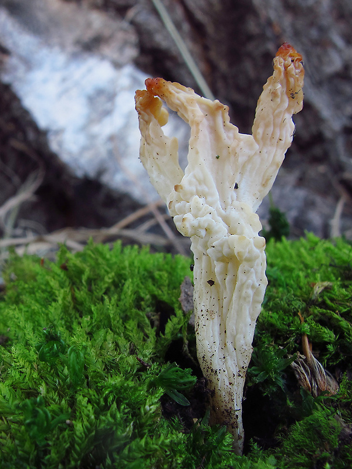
1. How far into the scene is the fungus stalk at pixel (223, 214), counting from the camera?
(a) 0.037 m
(b) 0.074 m
(b) 0.074 m
